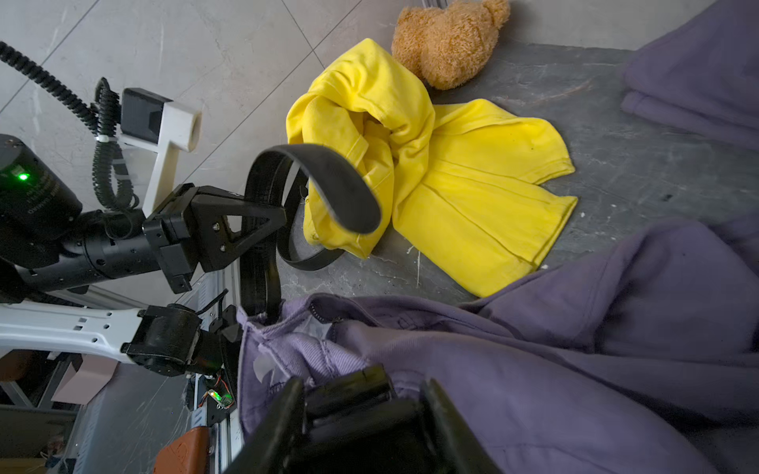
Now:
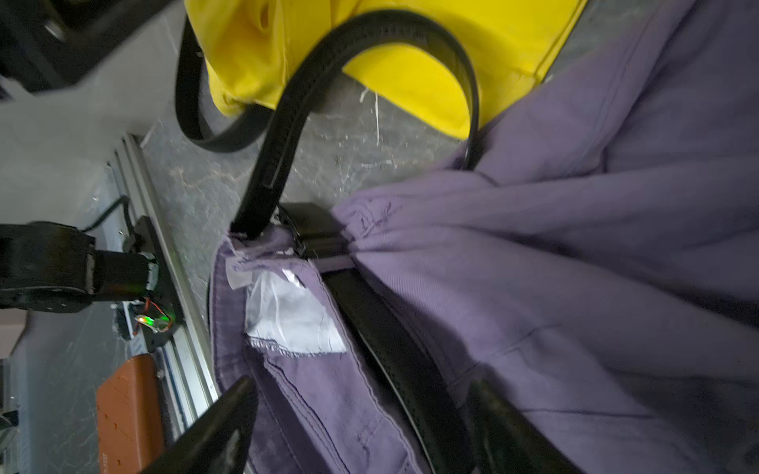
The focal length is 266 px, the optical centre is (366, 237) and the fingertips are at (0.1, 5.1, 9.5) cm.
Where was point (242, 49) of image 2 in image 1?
[335, 221]
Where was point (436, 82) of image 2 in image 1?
[462, 253]
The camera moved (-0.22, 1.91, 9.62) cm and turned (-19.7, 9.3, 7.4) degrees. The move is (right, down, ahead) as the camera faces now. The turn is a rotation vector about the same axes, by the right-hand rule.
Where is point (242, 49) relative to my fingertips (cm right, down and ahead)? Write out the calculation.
Match in image 1: (335, 221)
Lens distortion: small, but non-square pixels can throw off triangulation
Depth by eye ~ 22.3 cm
Right of the camera ~ -10.4 cm
Down from the camera ~ -14.8 cm
From the fingertips = (right, down, depth) - fingertips = (-10.4, -14.8, 22.3) - (0.1, 5.1, 9.5) = (-10.5, -19.9, 12.8) cm
Between the fingers? no
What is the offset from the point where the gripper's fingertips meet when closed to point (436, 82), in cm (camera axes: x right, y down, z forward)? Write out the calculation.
Match in image 1: (462, 253)
Lens distortion: small, but non-square pixels can throw off triangulation
Depth by eye ~ 23.5 cm
Right of the camera ~ 6.2 cm
Down from the camera ~ -12.8 cm
From the fingertips = (right, down, depth) - fingertips = (6.2, -12.8, 23.5) - (0.1, 5.1, 9.5) = (6.1, -17.9, 14.0) cm
Between the fingers? no
